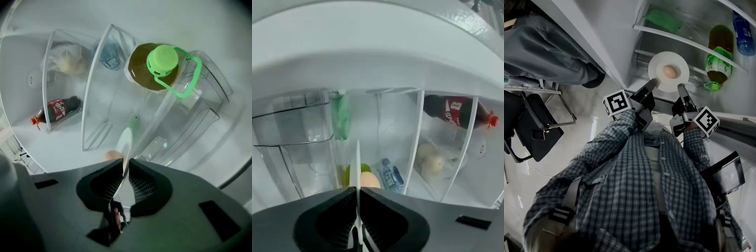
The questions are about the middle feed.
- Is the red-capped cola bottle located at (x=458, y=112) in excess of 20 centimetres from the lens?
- Yes
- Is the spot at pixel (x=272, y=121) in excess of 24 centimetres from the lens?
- No
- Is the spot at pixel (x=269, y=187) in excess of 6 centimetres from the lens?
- Yes
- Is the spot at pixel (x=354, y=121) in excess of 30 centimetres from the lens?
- Yes
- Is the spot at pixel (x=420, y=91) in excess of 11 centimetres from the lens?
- Yes
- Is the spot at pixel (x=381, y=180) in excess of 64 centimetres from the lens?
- No
